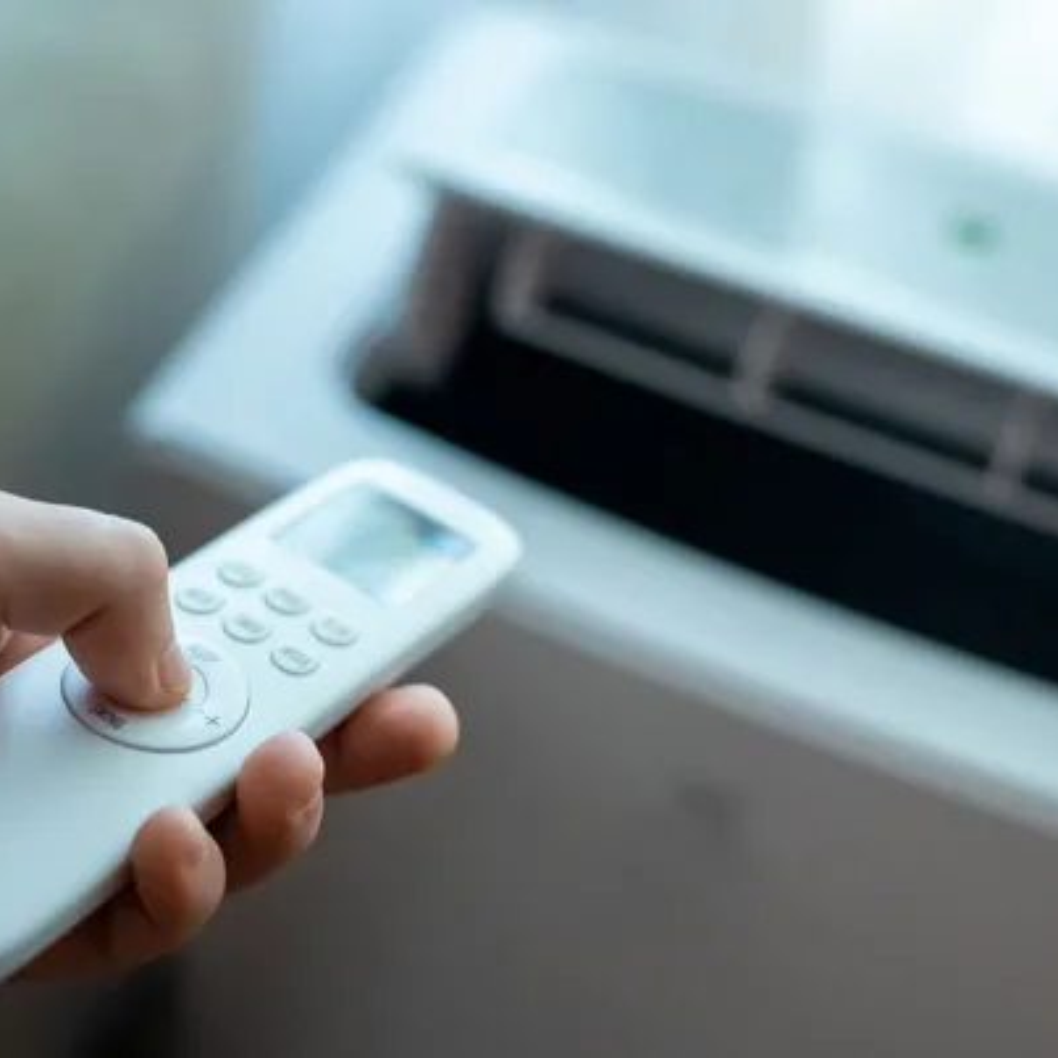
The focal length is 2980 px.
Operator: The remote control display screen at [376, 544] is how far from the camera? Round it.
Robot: 56 cm
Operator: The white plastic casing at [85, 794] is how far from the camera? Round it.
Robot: 49 cm
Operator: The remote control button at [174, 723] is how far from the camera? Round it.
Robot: 51 cm
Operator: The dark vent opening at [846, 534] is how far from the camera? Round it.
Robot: 67 cm
